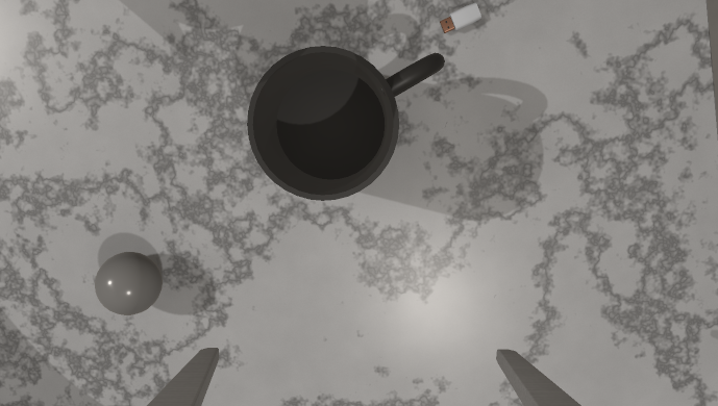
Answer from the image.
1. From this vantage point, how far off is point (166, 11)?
Roughly 34.2 centimeters
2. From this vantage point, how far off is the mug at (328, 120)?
Roughly 34.9 centimeters
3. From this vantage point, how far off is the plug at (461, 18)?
Roughly 33.7 centimeters
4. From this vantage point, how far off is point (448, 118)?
Roughly 35.3 centimeters
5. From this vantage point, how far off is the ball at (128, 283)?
Roughly 32.7 centimeters
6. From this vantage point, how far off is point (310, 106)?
Roughly 34.7 centimeters
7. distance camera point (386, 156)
Roughly 27.1 centimeters
